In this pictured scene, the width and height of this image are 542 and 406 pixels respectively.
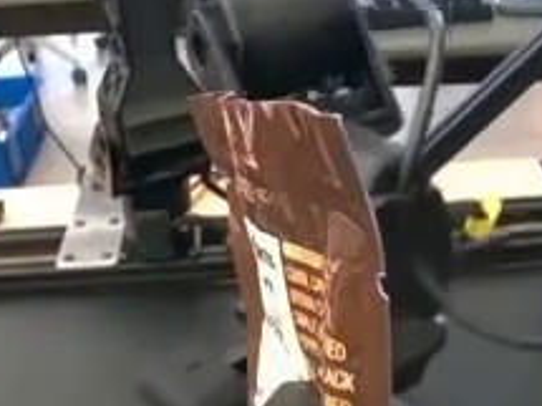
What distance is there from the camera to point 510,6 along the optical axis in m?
0.981

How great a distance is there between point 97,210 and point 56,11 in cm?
32.5

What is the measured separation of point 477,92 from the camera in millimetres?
620

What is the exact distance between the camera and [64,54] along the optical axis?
11.808 ft

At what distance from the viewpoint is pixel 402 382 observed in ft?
1.324

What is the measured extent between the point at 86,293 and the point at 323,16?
1.189 ft

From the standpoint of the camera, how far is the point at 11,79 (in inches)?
115.02

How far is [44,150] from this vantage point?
2955mm

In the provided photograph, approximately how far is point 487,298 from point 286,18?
343 mm

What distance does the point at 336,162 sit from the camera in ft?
0.270

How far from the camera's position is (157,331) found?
612 millimetres

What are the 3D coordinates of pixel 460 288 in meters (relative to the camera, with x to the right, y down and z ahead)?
(0.149, 0.068, 0.645)

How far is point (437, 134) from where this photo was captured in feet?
2.084

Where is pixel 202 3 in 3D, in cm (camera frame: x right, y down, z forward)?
(-3.1, -8.9, 37.9)

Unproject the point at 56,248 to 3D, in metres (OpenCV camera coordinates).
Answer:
(-0.185, 0.040, 0.700)
